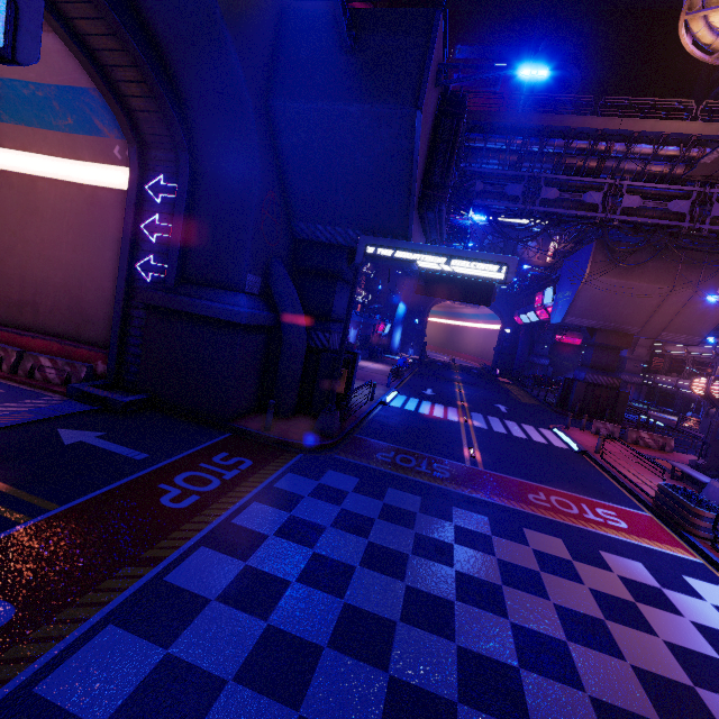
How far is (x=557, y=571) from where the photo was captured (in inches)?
310

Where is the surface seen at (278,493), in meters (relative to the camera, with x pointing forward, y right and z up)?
(8.83, -2.00, -3.30)

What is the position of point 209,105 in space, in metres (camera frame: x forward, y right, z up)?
(11.29, -4.71, 7.99)

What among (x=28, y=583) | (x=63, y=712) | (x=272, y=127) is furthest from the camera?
(x=272, y=127)

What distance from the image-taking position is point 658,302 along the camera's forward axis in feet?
88.8

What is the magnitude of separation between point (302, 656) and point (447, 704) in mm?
1940

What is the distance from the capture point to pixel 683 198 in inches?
908

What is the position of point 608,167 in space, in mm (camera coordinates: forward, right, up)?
(23766, 16450, 12663)

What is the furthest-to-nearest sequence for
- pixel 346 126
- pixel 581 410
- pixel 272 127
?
pixel 581 410
pixel 272 127
pixel 346 126

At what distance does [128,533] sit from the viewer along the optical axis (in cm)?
650

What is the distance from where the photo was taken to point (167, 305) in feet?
40.9

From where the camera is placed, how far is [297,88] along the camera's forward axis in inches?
445

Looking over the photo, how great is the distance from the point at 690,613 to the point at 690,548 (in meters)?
3.90

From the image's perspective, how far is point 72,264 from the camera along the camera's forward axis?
1470 cm

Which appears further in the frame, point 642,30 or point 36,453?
point 642,30

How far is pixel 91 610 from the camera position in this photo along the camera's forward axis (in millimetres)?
4898

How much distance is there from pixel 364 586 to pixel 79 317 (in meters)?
15.5

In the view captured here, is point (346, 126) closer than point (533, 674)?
No

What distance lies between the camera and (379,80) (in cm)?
1068

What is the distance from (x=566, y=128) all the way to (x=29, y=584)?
100 feet

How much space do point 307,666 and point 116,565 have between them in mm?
3431

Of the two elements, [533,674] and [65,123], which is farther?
[65,123]

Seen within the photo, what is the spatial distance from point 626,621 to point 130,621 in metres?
8.38
